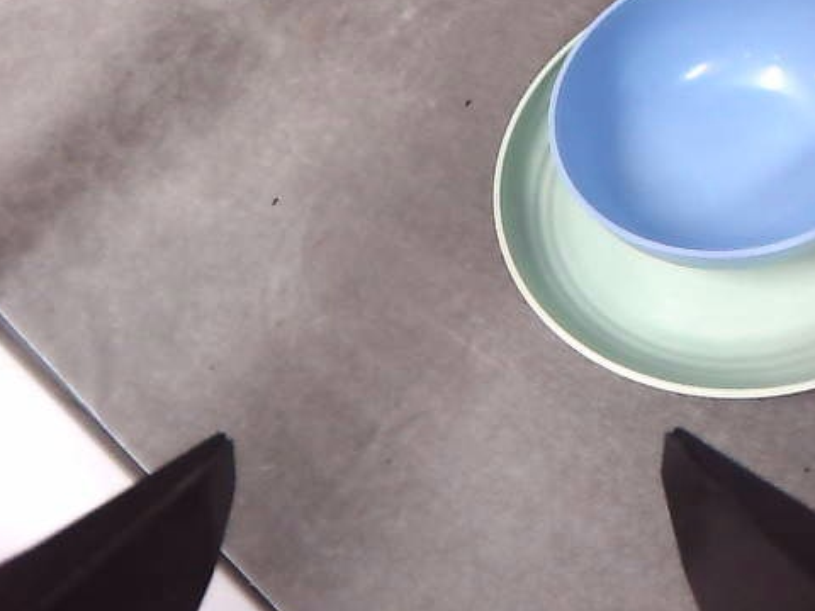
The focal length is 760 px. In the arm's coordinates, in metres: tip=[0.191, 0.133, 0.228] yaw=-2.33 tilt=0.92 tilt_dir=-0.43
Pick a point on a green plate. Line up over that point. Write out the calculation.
Green plate: at (802, 321)
Spot straight below the gripper: (654, 582)
Offset right in the image ≈ 0.070 m
Offset up in the image ≈ 0.095 m
Image right, in the arm's axes = (cos(yaw), sin(yaw)) = (cos(-2.33), sin(-2.33)) = (-0.688, -0.725)
Image up, in the arm's axes = (-sin(yaw), cos(yaw)) = (0.725, -0.688)
Move = offset right × image right + offset up × image up = 0.070 × (-0.688, -0.725) + 0.095 × (0.725, -0.688) = (0.021, -0.116) m
Target = tip + move = (0.191, 0.133) + (0.021, -0.116) = (0.212, 0.017) m
Distance to move = √(0.021² + (-0.116)²) = 0.118 m
Lined up before moving (within 0.02 m)? 0.118 ≥ 0.02, so no
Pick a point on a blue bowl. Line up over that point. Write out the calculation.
Blue bowl: at (737, 106)
Spot straight below the gripper: (654, 582)
Offset right in the image ≈ 0.063 m
Offset up in the image ≈ 0.201 m
Image right, in the arm's axes = (cos(yaw), sin(yaw)) = (cos(-2.33), sin(-2.33)) = (-0.688, -0.725)
Image up, in the arm's axes = (-sin(yaw), cos(yaw)) = (0.725, -0.688)
Move = offset right × image right + offset up × image up = 0.063 × (-0.688, -0.725) + 0.201 × (0.725, -0.688) = (0.102, -0.184) m
Target = tip + move = (0.191, 0.133) + (0.102, -0.184) = (0.293, -0.051) m
Distance to move = √(0.102² + (-0.184)²) = 0.210 m
Lined up before moving (within 0.02 m)? 0.210 ≥ 0.02, so no
